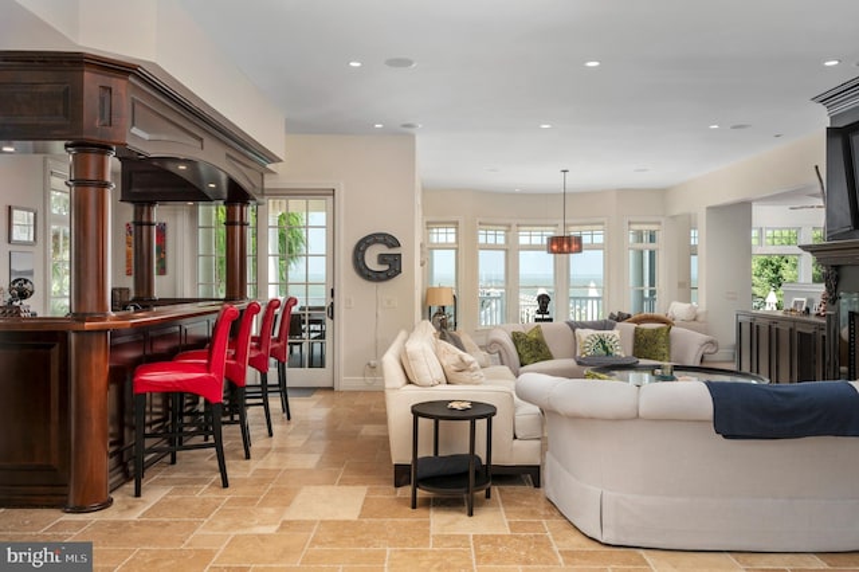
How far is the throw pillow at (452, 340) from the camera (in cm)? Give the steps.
Endpoints: (439, 334), (466, 349)
Real size ≈ 28.0 cm
Size in the image = √((466 − 439)² + (349 − 334)²) = 31 px
Focal length ≈ 670 px
Distance from the camera = focal length × real size / size in the image = 670 × 28.0 / 31 = 605.2 cm
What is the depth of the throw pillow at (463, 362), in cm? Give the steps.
Endpoints: (436, 340), (483, 381)
Real size ≈ 41.1 cm
Size in the image = √((483 − 436)² + (381 − 340)²) = 62 px
Distance from the camera = focal length × real size / size in the image = 670 × 41.1 / 62 = 444.1 cm
